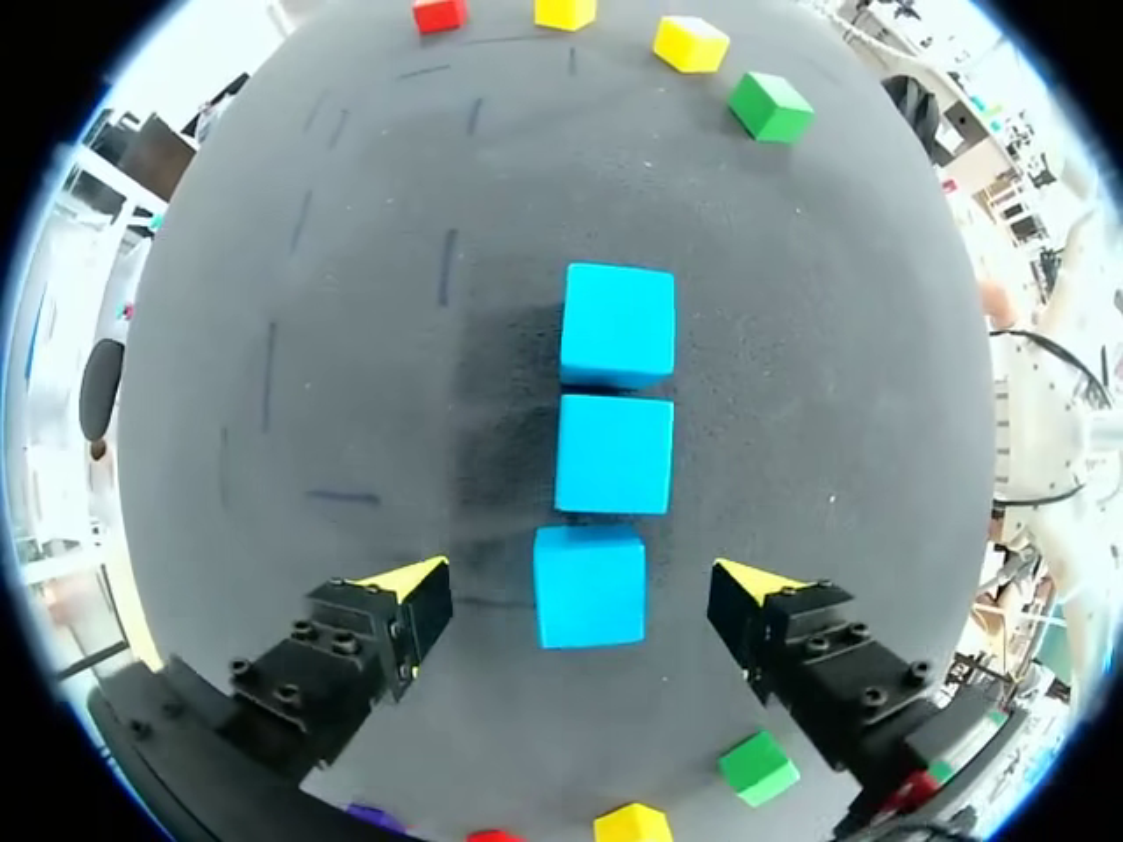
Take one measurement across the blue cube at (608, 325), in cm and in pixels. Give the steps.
True size ≈ 2.9 cm
Opposite edges: (564, 323), (674, 330)
Apparent size = sqrt((674 - 564)^2 + (330 - 323)^2) = 110 px
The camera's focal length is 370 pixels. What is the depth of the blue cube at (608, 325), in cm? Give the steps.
Distance = focal length * true size / apparent size = 370 * 2.9 / 110 = 9.8 cm
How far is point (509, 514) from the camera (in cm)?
12.0
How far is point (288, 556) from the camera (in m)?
0.112
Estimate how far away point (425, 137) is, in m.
0.122
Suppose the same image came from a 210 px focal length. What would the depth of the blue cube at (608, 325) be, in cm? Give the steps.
Distance = focal length * true size / apparent size = 210 * 2.9 / 110 = 5.5 cm
